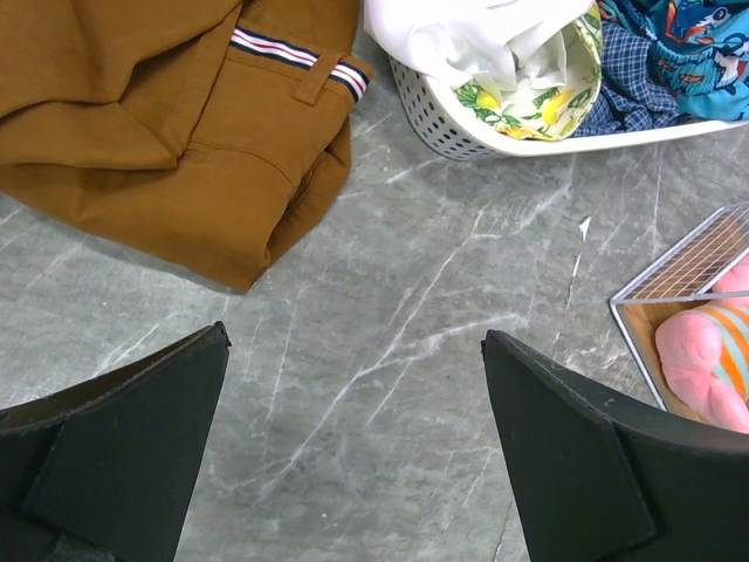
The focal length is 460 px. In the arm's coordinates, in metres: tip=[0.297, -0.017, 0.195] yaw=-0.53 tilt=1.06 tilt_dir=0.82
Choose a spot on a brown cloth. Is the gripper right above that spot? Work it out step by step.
Brown cloth: pixel (176, 128)
Spot straight below the gripper: (271, 342)
Error right in the image ≈ -0.067 m
Error up in the image ≈ 0.118 m
Image right, in the arm's axes = (cos(yaw), sin(yaw)) = (cos(-0.53), sin(-0.53)) = (0.863, -0.506)
Image up, in the arm's axes = (-sin(yaw), cos(yaw)) = (0.506, 0.863)
Move = error right * image right + error up * image up = -0.067 * (0.863, -0.506) + 0.118 * (0.506, 0.863) = (0.002, 0.136) m
New position = tip + move = (0.297, -0.017) + (0.002, 0.136) = (0.299, 0.119) m
Distance to move = sqrt(0.002^2 + 0.136^2) = 0.136 m
Lined up (within 0.02 m)? 0.136 >= 0.02, so no
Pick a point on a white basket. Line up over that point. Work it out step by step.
White basket: pixel (457, 143)
Spot straight below the gripper: (271, 342)
Error right in the image ≈ 0.120 m
Error up in the image ≈ 0.145 m
Image right, in the arm's axes = (cos(yaw), sin(yaw)) = (cos(-0.53), sin(-0.53)) = (0.863, -0.506)
Image up, in the arm's axes = (-sin(yaw), cos(yaw)) = (0.506, 0.863)
Move = error right * image right + error up * image up = 0.120 * (0.863, -0.506) + 0.145 * (0.506, 0.863) = (0.177, 0.064) m
New position = tip + move = (0.297, -0.017) + (0.177, 0.064) = (0.474, 0.047) m
Distance to move = sqrt(0.177^2 + 0.064^2) = 0.188 m
Lined up already (within 0.02 m)? 0.188 >= 0.02, so no
